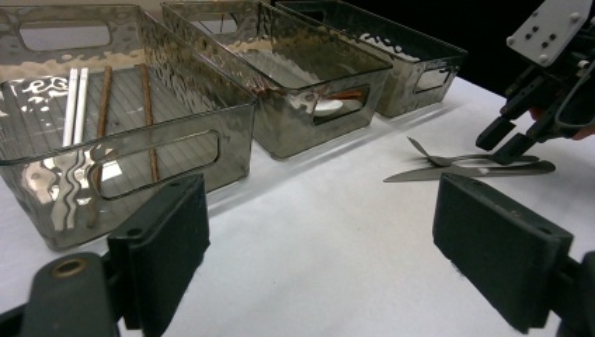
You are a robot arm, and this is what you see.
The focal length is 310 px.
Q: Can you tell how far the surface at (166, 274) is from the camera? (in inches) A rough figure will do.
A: Roughly 3 inches from the viewpoint.
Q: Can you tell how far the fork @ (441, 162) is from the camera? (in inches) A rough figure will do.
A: Roughly 13 inches from the viewpoint.
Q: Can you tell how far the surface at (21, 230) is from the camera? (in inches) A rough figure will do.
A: Roughly 8 inches from the viewpoint.
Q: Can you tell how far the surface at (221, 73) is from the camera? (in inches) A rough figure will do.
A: Roughly 10 inches from the viewpoint.
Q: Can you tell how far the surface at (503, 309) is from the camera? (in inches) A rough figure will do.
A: Roughly 3 inches from the viewpoint.
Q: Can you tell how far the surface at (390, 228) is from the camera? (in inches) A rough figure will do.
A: Roughly 10 inches from the viewpoint.
